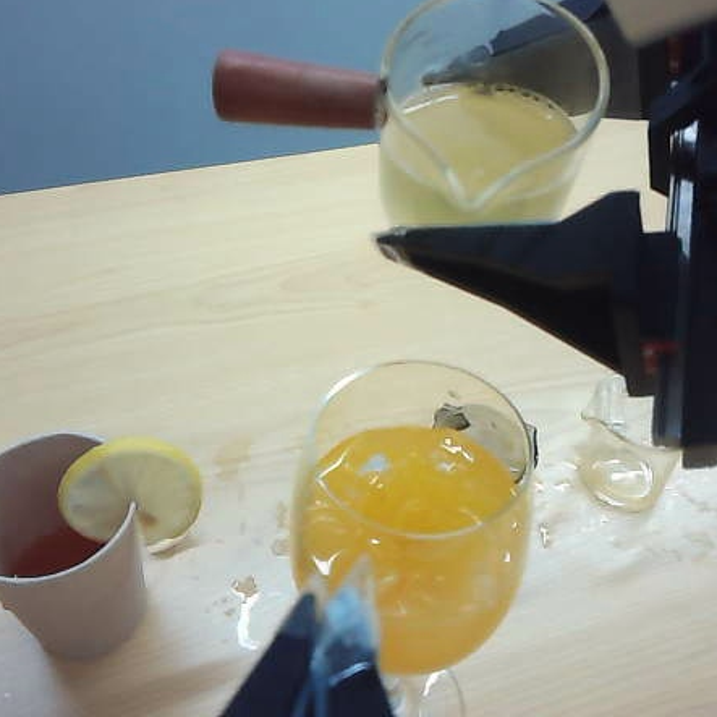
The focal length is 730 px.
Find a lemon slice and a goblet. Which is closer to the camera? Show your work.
Lemon slice: at (133, 489), depth ~ 31.3 cm
Goblet: at (413, 507), depth ~ 23.4 cm
Compare the depths: 23.4 < 31.3
Answer: goblet
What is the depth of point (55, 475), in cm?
34.7
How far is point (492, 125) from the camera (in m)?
0.204
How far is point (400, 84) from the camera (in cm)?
20.3
